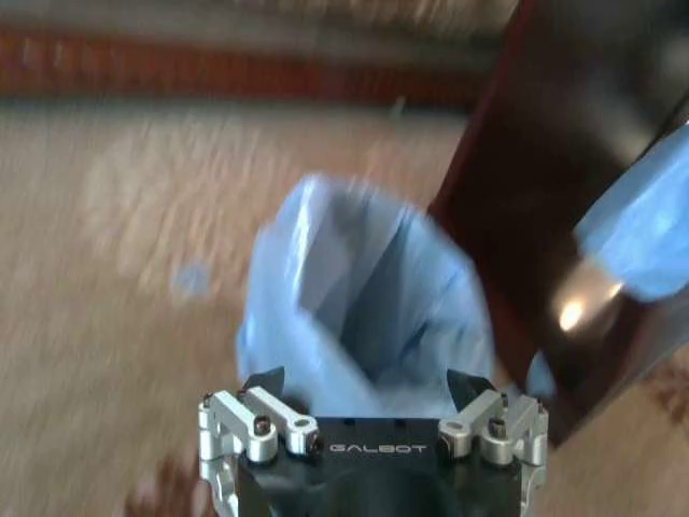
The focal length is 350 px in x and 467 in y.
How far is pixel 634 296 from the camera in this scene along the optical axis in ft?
1.661

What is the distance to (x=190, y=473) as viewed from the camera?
1.472 ft

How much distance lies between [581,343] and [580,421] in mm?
104

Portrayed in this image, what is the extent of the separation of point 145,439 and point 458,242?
62.1cm

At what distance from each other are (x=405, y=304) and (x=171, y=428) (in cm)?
34.1

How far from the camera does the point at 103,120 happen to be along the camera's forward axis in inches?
27.91

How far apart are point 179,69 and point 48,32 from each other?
0.203m

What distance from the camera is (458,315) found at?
368 mm

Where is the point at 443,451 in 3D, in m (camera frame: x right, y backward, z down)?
(0.032, -0.120, 0.049)

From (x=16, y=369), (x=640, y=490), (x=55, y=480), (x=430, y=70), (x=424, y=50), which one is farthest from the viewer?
(x=430, y=70)

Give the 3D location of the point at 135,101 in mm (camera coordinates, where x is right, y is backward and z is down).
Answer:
(-436, -707, -244)

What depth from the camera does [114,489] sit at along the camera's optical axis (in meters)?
0.418

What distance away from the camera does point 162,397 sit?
49.4cm

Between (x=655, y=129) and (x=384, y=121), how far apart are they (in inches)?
27.00

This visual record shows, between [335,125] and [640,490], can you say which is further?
[335,125]

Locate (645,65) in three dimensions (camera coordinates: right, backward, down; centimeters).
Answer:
(41.2, -48.7, -20.6)

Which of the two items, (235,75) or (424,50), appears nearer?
(235,75)

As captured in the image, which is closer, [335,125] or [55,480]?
[55,480]

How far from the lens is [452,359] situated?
350 millimetres

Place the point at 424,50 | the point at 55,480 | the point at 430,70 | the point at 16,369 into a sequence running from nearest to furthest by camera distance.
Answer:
the point at 55,480
the point at 16,369
the point at 424,50
the point at 430,70

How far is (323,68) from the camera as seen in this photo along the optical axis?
88.4 cm

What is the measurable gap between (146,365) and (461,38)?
3.083ft

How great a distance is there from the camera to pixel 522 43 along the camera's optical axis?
61.1cm
